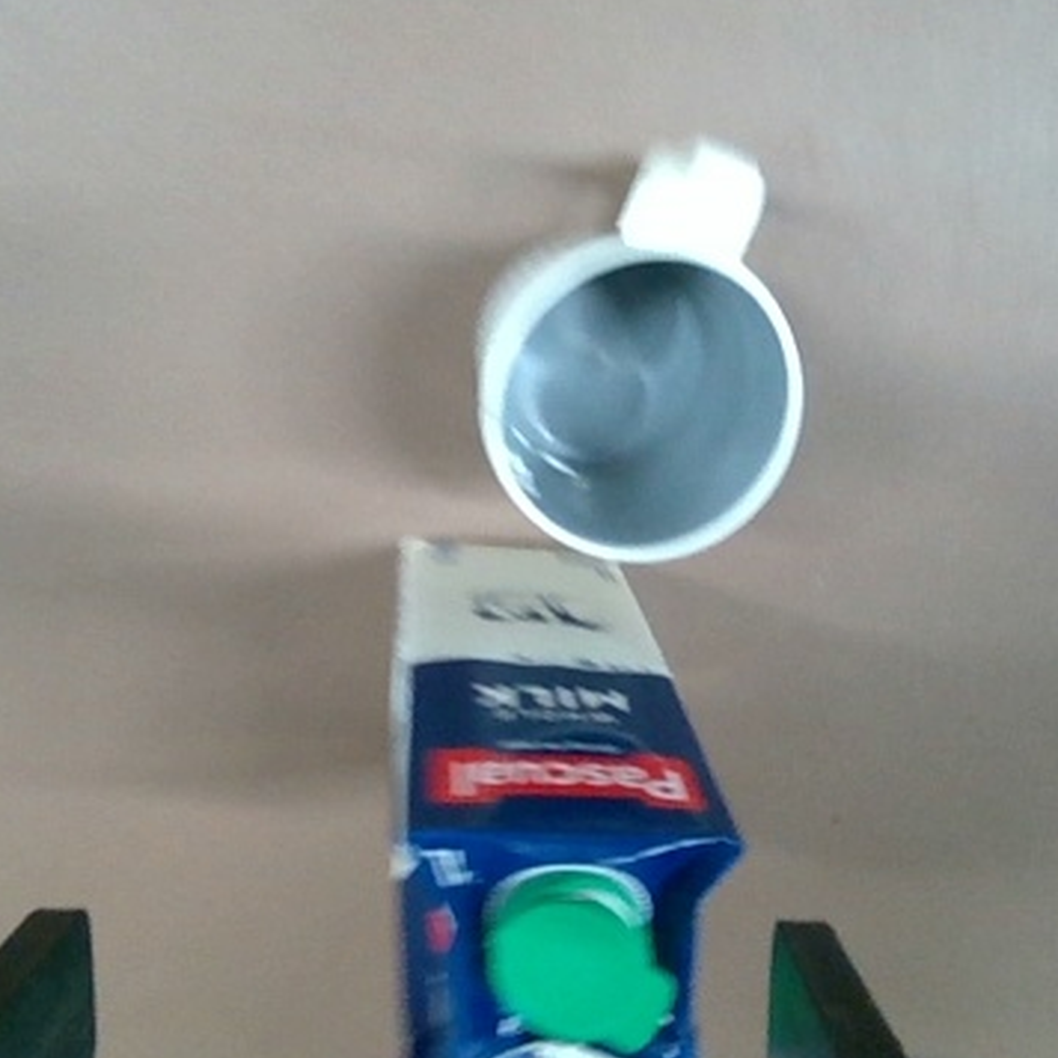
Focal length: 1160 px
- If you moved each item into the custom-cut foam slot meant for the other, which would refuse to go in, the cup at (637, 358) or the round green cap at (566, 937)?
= the cup
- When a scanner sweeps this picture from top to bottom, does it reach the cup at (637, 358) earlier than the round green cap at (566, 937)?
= yes
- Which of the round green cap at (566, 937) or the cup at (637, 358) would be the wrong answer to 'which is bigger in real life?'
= the round green cap
